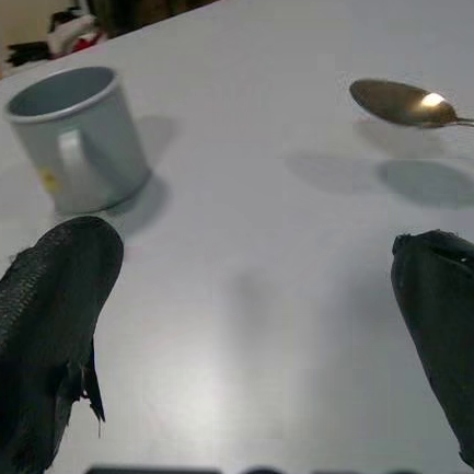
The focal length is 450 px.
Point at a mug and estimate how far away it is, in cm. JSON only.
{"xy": [77, 135], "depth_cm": 27.3}
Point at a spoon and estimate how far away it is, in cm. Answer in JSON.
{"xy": [405, 105], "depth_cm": 25.7}
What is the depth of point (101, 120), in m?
0.284
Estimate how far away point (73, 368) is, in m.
0.075
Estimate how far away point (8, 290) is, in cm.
6.6
